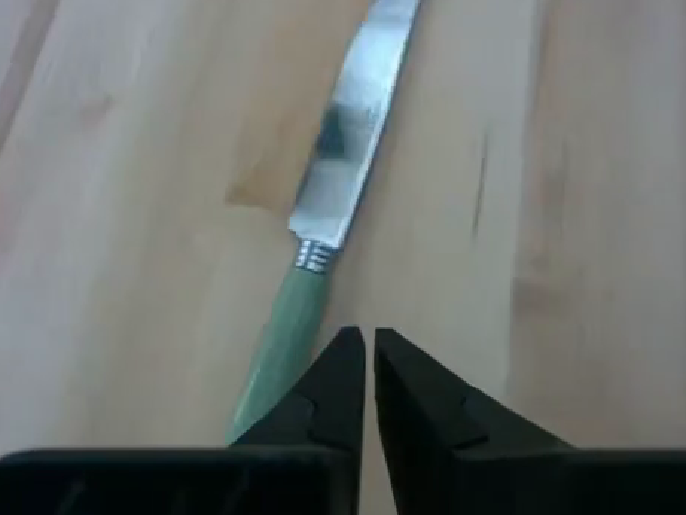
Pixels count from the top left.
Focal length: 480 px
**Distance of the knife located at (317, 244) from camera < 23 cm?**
Yes

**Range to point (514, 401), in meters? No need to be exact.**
0.13 m

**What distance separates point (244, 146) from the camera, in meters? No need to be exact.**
0.16 m

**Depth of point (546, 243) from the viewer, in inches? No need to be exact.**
5 in

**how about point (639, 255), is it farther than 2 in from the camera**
Yes

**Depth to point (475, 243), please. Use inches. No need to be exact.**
6 in

